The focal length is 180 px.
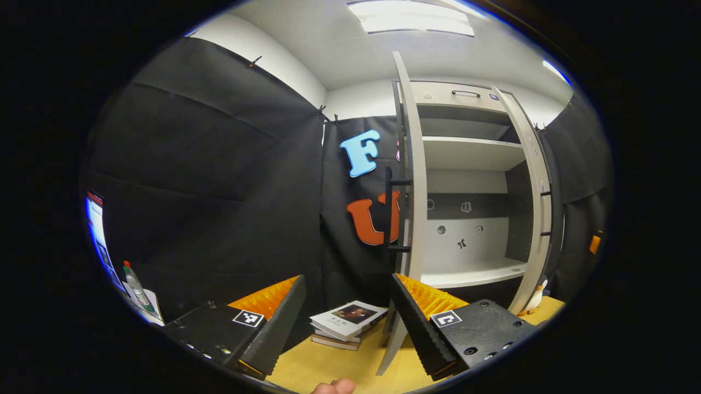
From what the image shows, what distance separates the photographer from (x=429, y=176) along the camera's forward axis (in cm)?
64.8

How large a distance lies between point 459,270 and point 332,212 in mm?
767

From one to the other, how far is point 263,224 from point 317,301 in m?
0.68

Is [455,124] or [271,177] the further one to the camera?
[271,177]

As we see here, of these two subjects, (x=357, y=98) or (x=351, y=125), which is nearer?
(x=351, y=125)

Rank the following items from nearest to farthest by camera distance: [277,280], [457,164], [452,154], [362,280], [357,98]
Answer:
[452,154] → [457,164] → [277,280] → [362,280] → [357,98]

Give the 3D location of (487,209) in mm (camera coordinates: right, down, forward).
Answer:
(538, 41, 569)

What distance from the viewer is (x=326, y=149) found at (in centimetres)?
109.9

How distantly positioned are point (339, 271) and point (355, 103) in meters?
1.69

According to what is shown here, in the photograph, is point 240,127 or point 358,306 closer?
point 240,127

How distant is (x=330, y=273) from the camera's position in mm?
1030

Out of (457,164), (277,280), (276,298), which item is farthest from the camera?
(277,280)

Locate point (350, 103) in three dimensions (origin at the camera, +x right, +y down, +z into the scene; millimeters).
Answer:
(-42, -1110, 1547)

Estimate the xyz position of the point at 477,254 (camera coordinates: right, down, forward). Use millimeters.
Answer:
(506, 254, 567)

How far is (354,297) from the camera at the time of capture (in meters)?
1.02

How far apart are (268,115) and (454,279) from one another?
3.347 ft

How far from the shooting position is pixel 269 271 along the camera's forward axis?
0.71 m

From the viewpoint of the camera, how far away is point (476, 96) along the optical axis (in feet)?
1.29

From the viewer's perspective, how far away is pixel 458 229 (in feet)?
1.97

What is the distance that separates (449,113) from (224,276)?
1098mm

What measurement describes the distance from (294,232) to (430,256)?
653 mm

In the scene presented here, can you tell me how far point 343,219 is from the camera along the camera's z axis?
1.05 metres

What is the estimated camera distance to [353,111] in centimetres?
152.5
